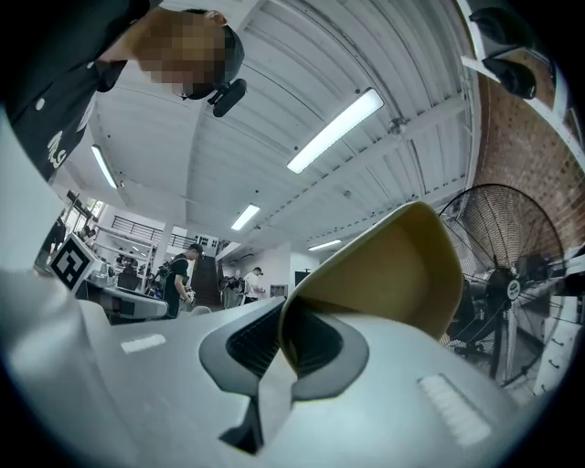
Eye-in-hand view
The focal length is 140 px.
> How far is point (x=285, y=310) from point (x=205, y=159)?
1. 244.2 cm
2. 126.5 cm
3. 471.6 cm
1
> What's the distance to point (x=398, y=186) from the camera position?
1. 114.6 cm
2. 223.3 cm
2
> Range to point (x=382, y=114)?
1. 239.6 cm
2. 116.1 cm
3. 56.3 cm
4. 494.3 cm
2
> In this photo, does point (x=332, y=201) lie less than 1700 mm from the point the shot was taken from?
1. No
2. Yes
1
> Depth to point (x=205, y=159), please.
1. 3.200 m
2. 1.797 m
2
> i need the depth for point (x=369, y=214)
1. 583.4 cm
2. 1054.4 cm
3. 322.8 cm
3
